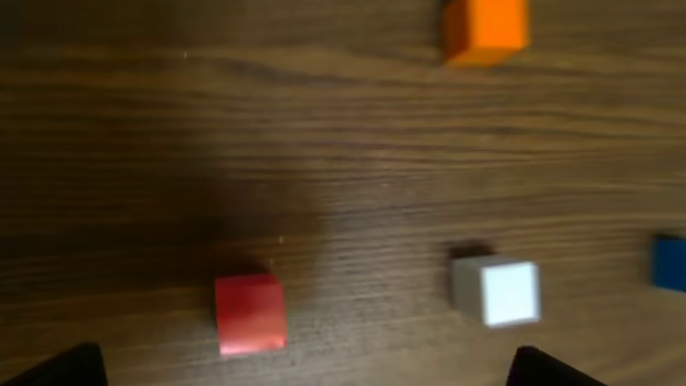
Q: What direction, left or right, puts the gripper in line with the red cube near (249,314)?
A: left
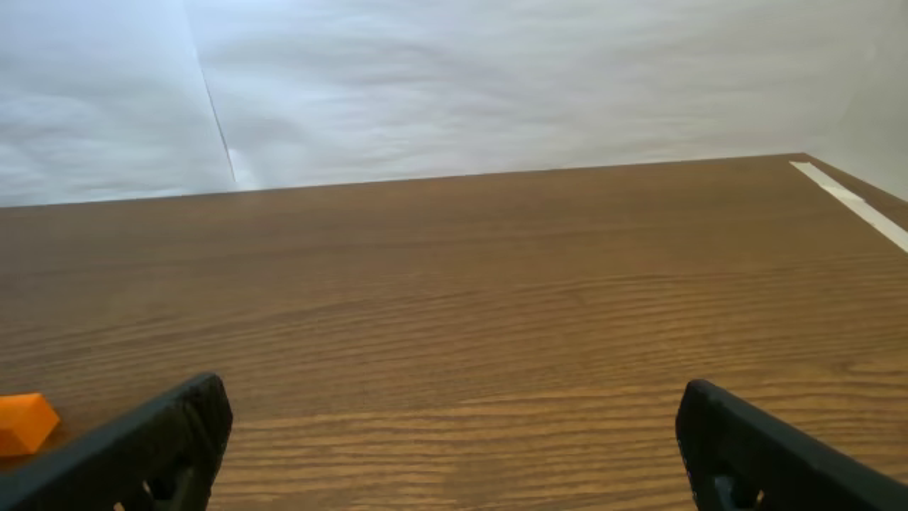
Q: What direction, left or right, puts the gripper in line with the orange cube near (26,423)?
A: left
